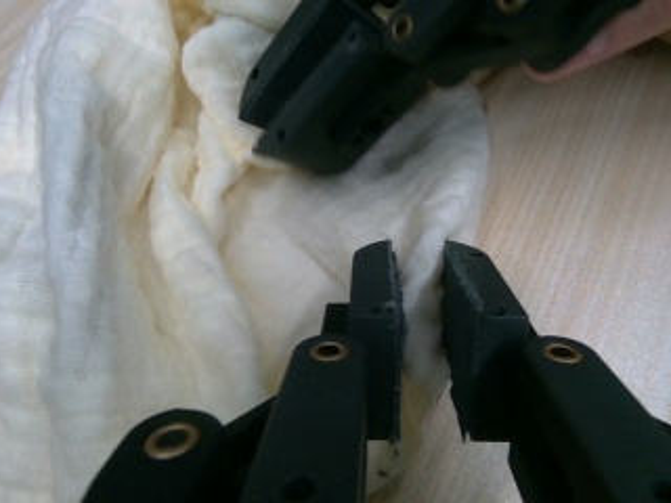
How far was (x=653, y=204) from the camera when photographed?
4.79 inches

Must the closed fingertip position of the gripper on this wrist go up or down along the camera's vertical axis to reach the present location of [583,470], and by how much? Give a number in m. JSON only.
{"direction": "down", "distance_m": 0.017}

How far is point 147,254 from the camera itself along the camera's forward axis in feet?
0.379

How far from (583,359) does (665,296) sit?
0.223 feet

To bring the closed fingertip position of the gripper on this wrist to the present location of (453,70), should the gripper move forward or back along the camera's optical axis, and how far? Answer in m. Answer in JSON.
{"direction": "back", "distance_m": 0.020}

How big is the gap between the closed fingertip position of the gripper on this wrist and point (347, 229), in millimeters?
22

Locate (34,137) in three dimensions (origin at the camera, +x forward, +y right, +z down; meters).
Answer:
(0.130, -0.080, -0.031)

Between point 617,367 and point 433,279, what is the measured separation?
5.4cm

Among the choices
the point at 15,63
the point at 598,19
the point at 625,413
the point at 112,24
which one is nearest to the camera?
the point at 625,413

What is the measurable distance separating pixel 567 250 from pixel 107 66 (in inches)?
4.99

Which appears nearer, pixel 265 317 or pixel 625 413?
pixel 625 413

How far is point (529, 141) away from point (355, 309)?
9.2 cm

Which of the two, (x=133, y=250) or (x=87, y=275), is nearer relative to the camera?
(x=87, y=275)

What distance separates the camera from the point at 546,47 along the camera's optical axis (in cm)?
8.1

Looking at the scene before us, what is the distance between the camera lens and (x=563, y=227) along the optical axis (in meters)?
0.120

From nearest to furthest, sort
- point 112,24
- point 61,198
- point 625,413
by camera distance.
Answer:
point 625,413 < point 61,198 < point 112,24

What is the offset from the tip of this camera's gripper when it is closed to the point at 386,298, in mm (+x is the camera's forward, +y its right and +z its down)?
(-37, -12, 0)

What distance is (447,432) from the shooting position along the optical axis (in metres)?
0.098

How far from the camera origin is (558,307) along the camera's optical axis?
111 millimetres

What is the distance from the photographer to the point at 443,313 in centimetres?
8.8

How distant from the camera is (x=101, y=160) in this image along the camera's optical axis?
0.109 meters

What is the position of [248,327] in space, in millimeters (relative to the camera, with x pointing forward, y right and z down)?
(102, -19, 17)

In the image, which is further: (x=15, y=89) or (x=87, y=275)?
(x=15, y=89)

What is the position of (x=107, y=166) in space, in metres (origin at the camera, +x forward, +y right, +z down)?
(0.112, -0.053, -0.020)

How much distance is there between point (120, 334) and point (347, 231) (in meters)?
0.055

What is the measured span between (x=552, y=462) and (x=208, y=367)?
60 mm

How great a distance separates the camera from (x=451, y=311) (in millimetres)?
83
